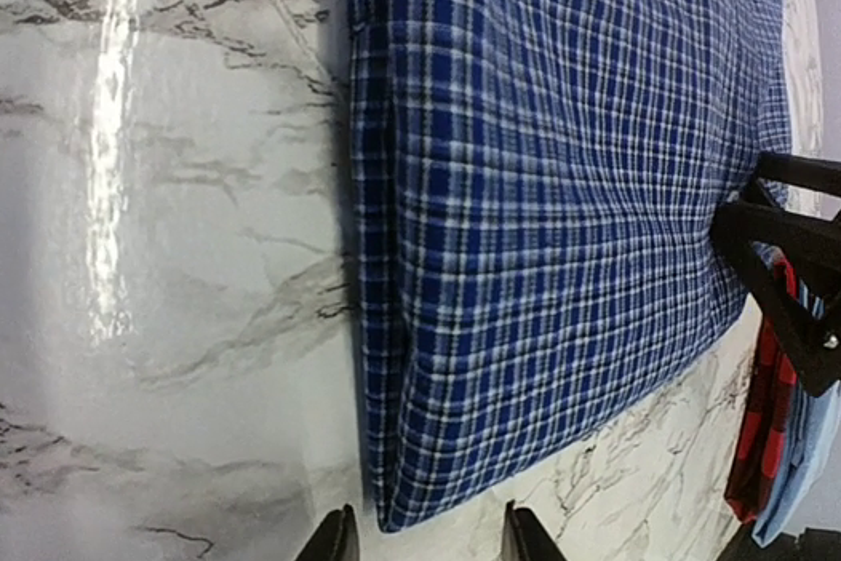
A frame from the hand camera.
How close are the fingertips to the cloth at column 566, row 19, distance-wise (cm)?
11.4 centimeters.

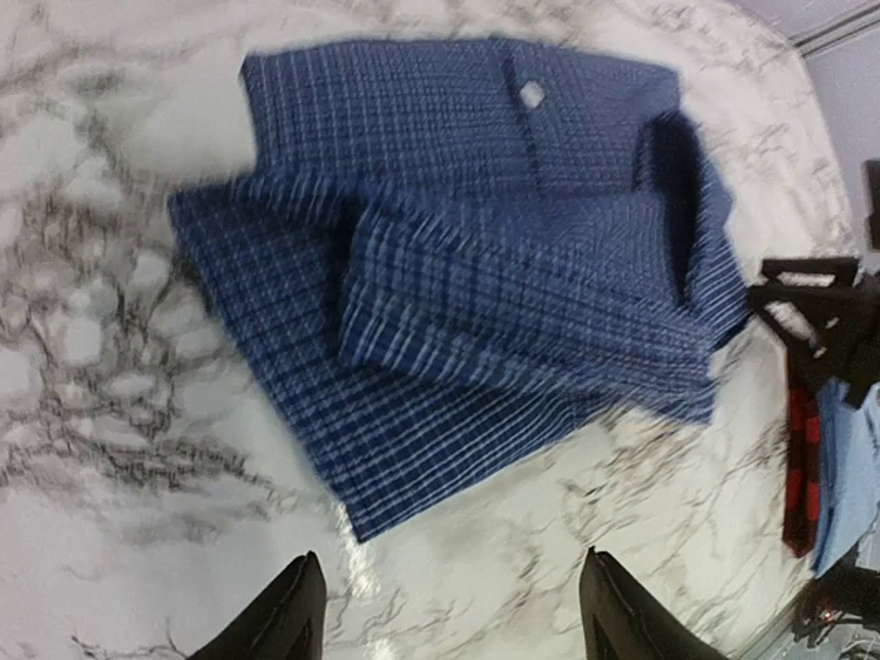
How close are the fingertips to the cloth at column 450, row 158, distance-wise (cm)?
18.4 centimeters.

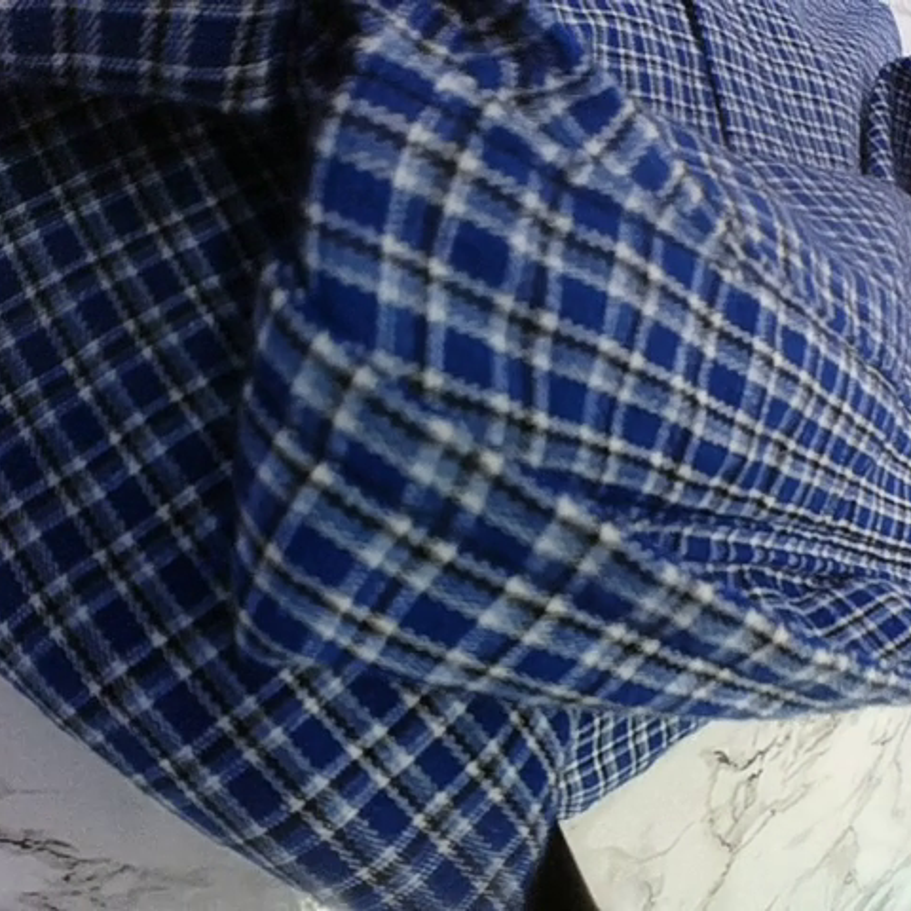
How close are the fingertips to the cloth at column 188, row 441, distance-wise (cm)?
7.1 centimeters.

